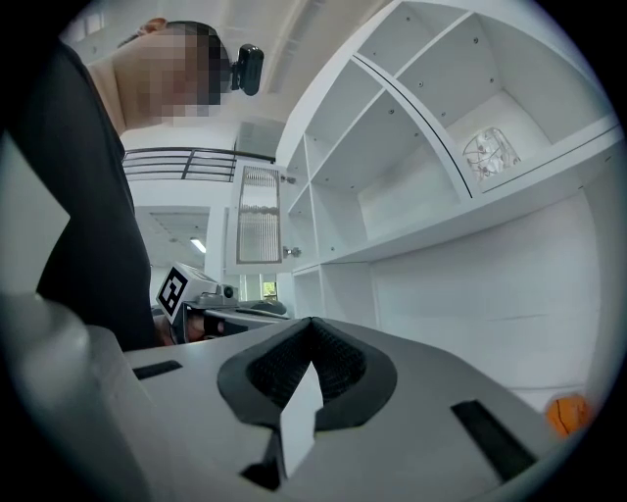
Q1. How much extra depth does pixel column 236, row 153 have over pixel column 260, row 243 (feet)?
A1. 5.1 ft

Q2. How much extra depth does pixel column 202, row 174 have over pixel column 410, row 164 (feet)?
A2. 4.9 ft

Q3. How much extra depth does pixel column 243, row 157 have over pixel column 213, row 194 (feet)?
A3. 2.0 ft

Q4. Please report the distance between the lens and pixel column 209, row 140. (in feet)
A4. 7.6 ft

